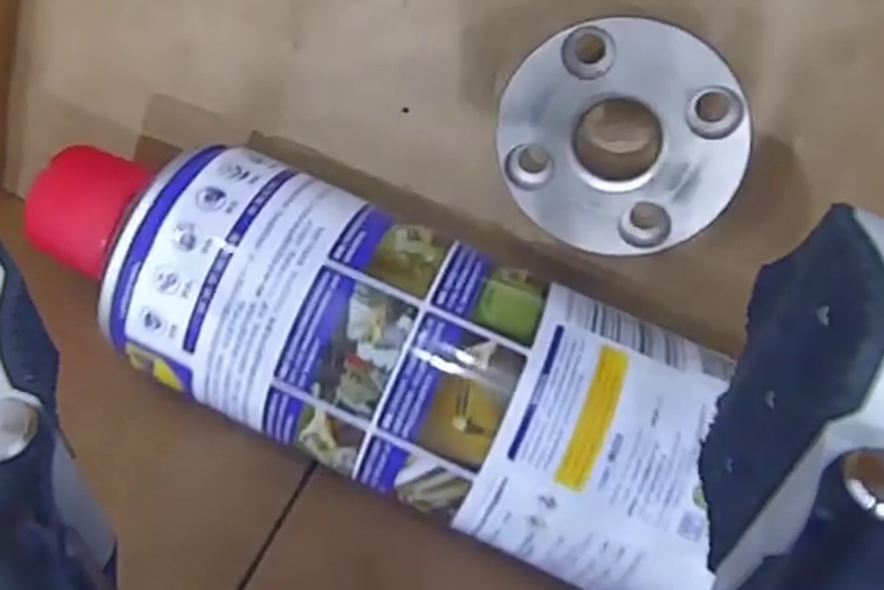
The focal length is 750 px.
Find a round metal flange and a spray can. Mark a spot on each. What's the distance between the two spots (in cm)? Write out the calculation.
Round metal flange: pixel (625, 136), depth ≈ 17.1 cm
Spray can: pixel (400, 356), depth ≈ 16.1 cm
Difference in the image plane ≈ 7.0 cm
Depth difference = 17.1 - 16.1 = 1.0 cm
Total distance = sqrt(difference in the image plane^2 + depth difference^2) = sqrt(7.0^2 + 1.0^2) = 7.1 cm
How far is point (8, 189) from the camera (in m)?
0.256
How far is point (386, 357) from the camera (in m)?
0.161
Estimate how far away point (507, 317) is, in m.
0.165
